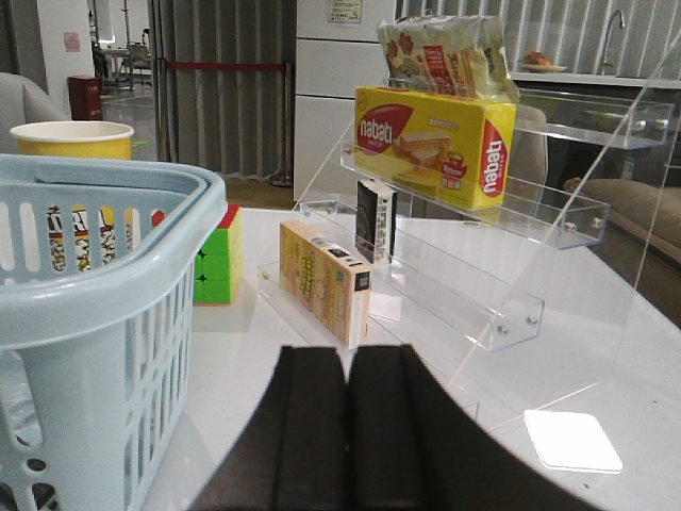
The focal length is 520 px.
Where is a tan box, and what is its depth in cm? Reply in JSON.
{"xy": [327, 279], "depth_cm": 51.1}
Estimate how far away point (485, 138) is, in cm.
43.8
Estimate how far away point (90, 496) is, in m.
0.256
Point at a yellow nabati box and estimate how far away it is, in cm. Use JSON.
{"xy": [441, 146], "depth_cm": 47.7}
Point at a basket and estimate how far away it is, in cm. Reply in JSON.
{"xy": [102, 244], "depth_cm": 39.5}
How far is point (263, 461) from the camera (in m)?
0.076
